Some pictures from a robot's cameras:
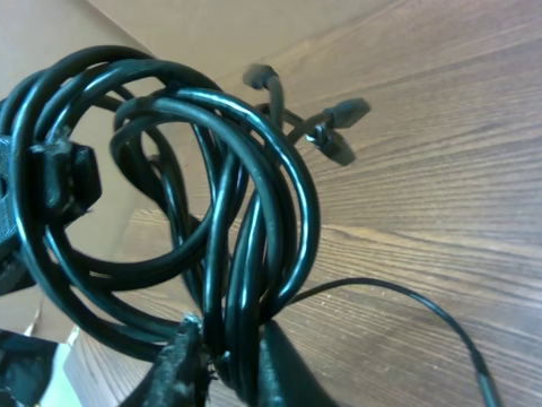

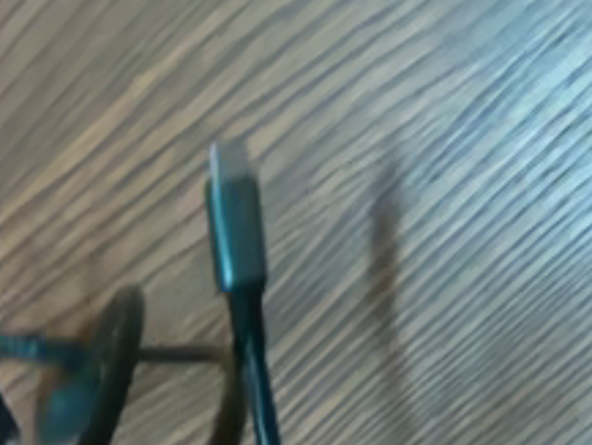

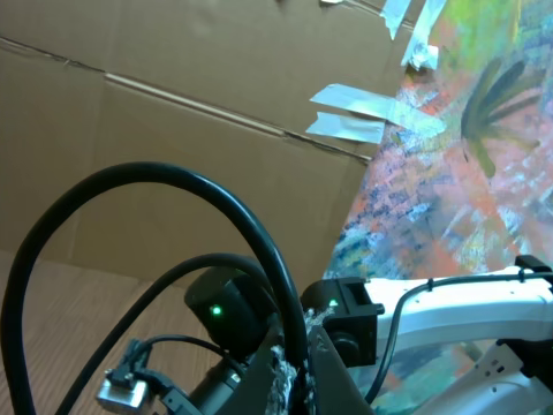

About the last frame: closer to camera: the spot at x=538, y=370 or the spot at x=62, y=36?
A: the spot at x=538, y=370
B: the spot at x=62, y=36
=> A
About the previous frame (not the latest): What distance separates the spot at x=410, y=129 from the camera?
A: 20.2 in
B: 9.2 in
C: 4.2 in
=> B
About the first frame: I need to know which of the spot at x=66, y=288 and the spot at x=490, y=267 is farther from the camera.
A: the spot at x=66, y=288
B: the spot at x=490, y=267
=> B
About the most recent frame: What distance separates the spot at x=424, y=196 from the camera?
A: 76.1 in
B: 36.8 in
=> B
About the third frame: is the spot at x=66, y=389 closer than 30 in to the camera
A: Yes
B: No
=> A
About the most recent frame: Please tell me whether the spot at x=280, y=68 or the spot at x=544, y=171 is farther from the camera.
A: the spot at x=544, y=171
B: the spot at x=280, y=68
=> A
